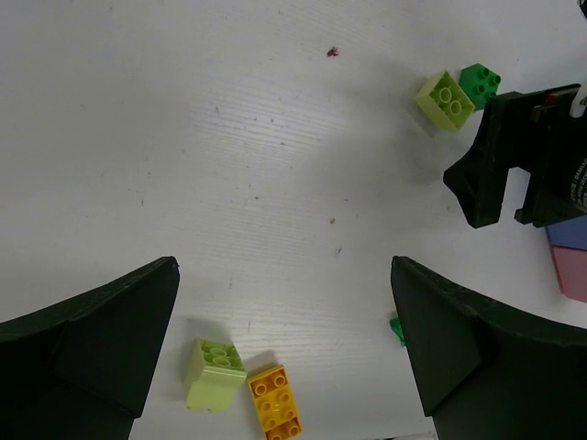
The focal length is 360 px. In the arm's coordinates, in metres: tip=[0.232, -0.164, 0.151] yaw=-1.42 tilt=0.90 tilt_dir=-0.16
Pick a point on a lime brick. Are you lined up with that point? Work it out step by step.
Lime brick: pixel (213, 373)
Going straight down, the gripper lands at: (222, 238)
Offset right in the picture ≈ -0.015 m
Offset up in the picture ≈ -0.089 m
Picture right, in the arm's axes = (cos(yaw), sin(yaw)) = (cos(-1.42), sin(-1.42)) = (0.150, -0.989)
Picture up, in the arm's axes = (-sin(yaw), cos(yaw)) = (0.989, 0.150)
Move = offset right · picture right + offset up · picture up = -0.015 · (0.150, -0.989) + (-0.089) · (0.989, 0.150) = (-0.090, 0.001) m
Goal = tip + move = (0.232, -0.164) + (-0.090, 0.001) = (0.142, -0.163) m
Length of the move = √((-0.090)² + 0.001²) = 0.090 m
Lined up (within 0.02 m)? 0.090 ≥ 0.02, so no
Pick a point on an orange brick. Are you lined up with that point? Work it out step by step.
Orange brick: pixel (275, 401)
Going straight down, the gripper lands at: (222, 238)
Offset right in the picture ≈ 0.038 m
Offset up in the picture ≈ -0.133 m
Picture right, in the arm's axes = (cos(yaw), sin(yaw)) = (cos(-1.42), sin(-1.42)) = (0.150, -0.989)
Picture up, in the arm's axes = (-sin(yaw), cos(yaw)) = (0.989, 0.150)
Move = offset right · picture right + offset up · picture up = 0.038 · (0.150, -0.989) + (-0.133) · (0.989, 0.150) = (-0.126, -0.058) m
Goal = tip + move = (0.232, -0.164) + (-0.126, -0.058) = (0.106, -0.222) m
Length of the move = √((-0.126)² + (-0.058)²) = 0.139 m
Lined up (within 0.02 m)? 0.139 ≥ 0.02, so no
